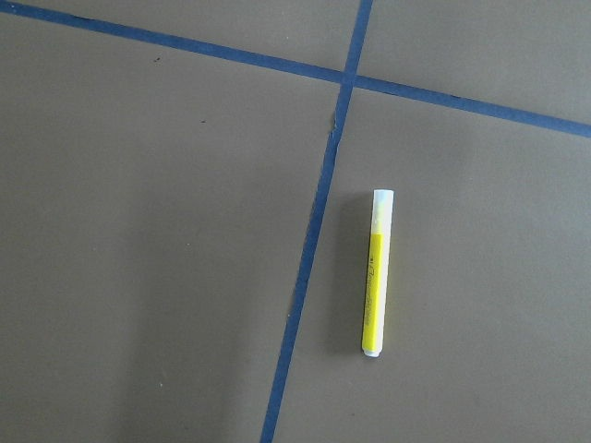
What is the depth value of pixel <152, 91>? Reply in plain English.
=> Close to 35.9 centimetres.
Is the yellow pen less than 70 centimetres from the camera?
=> yes
